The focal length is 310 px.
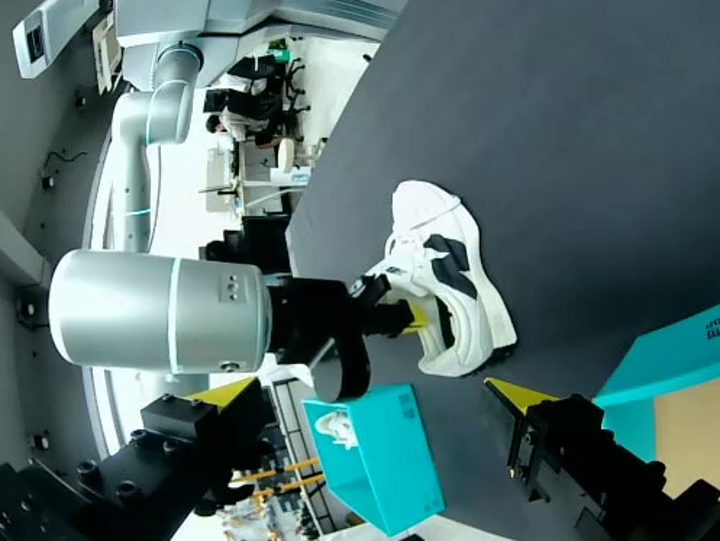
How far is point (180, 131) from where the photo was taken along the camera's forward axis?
1.661 ft

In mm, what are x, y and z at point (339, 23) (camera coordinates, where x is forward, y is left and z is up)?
(691, 69, 730)

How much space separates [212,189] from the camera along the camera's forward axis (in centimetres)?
327.1

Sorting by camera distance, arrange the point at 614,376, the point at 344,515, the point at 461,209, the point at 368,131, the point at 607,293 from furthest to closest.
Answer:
the point at 344,515, the point at 368,131, the point at 461,209, the point at 607,293, the point at 614,376

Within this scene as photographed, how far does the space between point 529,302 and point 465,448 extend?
0.285 m

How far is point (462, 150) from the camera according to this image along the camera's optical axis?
39.0 cm

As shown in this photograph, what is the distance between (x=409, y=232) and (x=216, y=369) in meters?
0.291

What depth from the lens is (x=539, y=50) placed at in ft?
0.804

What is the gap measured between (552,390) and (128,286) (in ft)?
1.431

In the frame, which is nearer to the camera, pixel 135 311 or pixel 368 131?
pixel 135 311

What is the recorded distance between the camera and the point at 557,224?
28.1cm

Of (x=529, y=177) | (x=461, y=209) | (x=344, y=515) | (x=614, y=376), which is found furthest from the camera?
(x=344, y=515)

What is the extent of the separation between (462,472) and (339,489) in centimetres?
44.8

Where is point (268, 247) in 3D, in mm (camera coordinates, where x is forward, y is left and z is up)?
(2109, 650, 164)

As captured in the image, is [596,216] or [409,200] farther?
[409,200]

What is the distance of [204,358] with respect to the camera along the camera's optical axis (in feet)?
0.676

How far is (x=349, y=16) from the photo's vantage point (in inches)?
25.29

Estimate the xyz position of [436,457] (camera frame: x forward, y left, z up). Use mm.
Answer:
(503, -146, -364)

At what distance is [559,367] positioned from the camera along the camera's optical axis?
0.286 m

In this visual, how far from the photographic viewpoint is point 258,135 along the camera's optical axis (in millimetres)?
3281

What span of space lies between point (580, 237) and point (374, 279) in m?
0.221

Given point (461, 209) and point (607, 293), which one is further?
point (461, 209)

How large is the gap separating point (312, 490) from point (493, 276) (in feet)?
10.010
